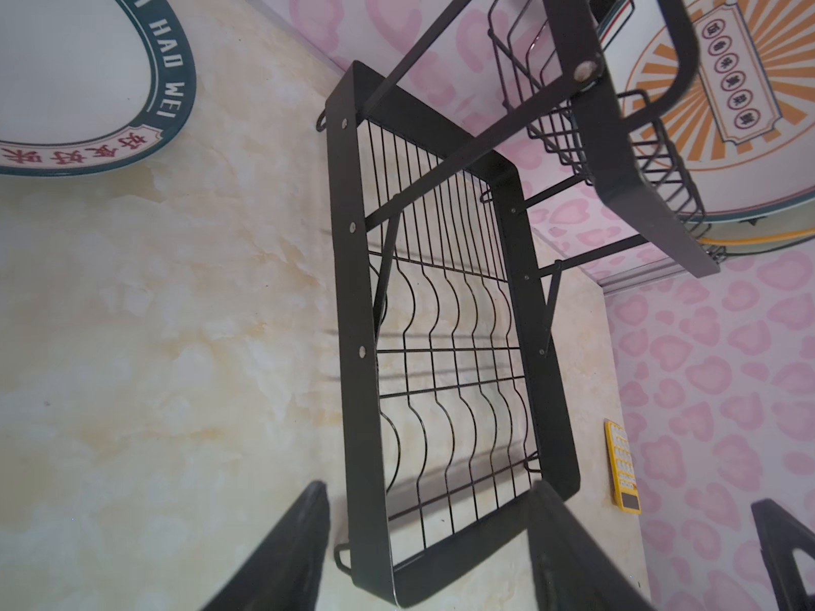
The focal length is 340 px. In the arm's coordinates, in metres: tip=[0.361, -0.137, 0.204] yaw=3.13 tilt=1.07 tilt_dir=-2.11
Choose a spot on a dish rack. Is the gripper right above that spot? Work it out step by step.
Dish rack: pixel (356, 317)
Spot straight below the gripper: (219, 477)
Offset right in the picture ≈ 0.059 m
Offset up in the picture ≈ 0.105 m
Picture right, in the arm's axes = (cos(yaw), sin(yaw)) = (cos(3.13), sin(3.13)) = (-1.000, 0.012)
Picture up, in the arm's axes = (-sin(yaw), cos(yaw)) = (-0.012, -1.000)
Move = offset right × picture right + offset up × picture up = 0.059 × (-1.000, 0.012) + 0.105 × (-0.012, -1.000) = (-0.060, -0.104) m
Target = tip + move = (0.361, -0.137) + (-0.060, -0.104) = (0.301, -0.241) m
Distance to move = √((-0.060)² + (-0.104)²) = 0.120 m
Lined up (within 0.02 m)? 0.120 ≥ 0.02, so no
